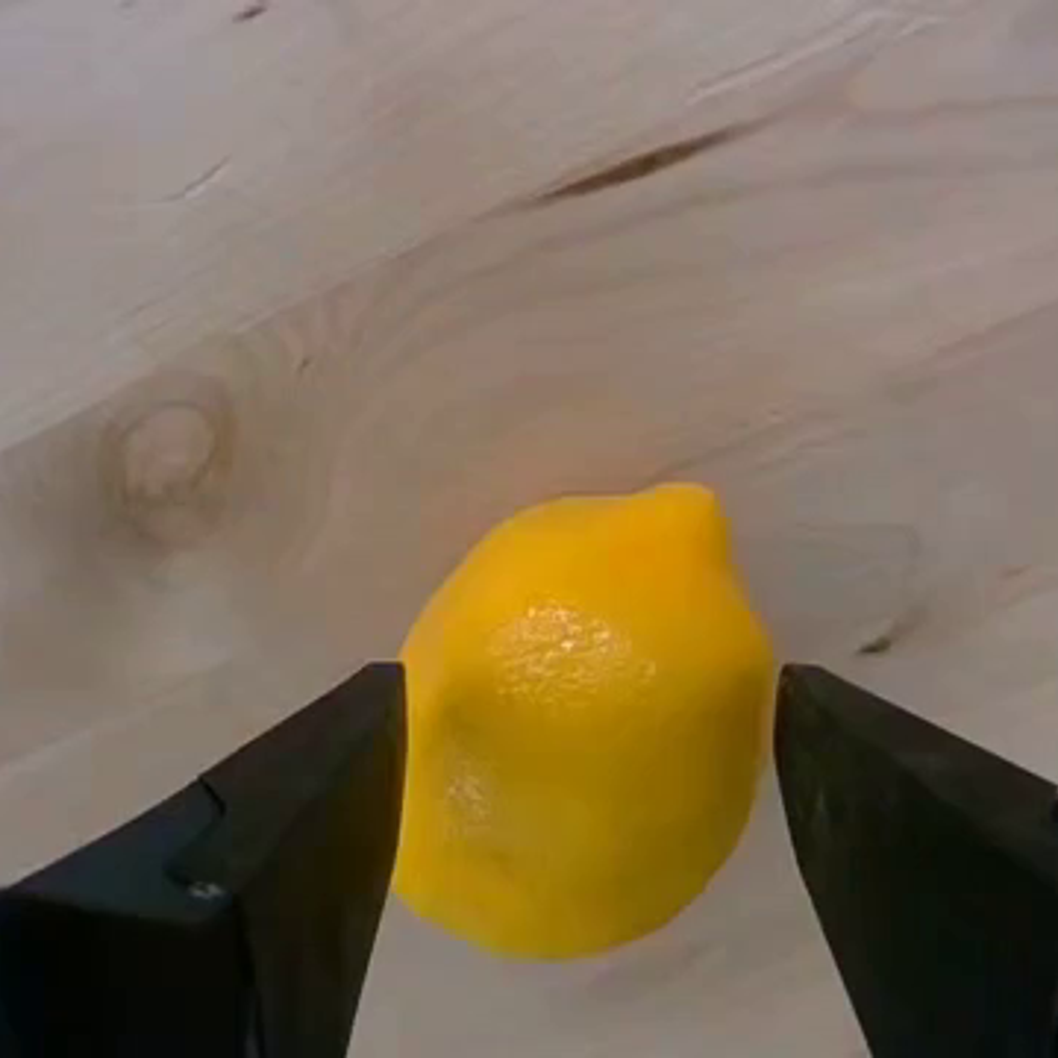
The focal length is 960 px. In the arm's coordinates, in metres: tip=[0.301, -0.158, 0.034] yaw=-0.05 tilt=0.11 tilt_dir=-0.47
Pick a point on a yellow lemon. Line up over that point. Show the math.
Yellow lemon: at (589, 733)
Going straight down, the gripper lands at: (562, 698)
Error right in the picture ≈ 0.003 m
Error up in the picture ≈ -0.004 m
Picture right, in the arm's axes = (cos(yaw), sin(yaw)) = (cos(-0.05), sin(-0.05)) = (0.999, -0.050)
Picture up, in the arm's axes = (-sin(yaw), cos(yaw)) = (0.050, 0.999)
Move = error right * picture right + error up * picture up = 0.003 * (0.999, -0.050) + (-0.004) * (0.050, 0.999) = (0.003, -0.004) m
Target = tip + move = (0.301, -0.158) + (0.003, -0.004) = (0.304, -0.162) m
Length of the move = sqrt(0.003^2 + (-0.004)^2) = 0.005 m
Lined up before the move (within 0.02 m)? 0.005 < 0.02, so yes
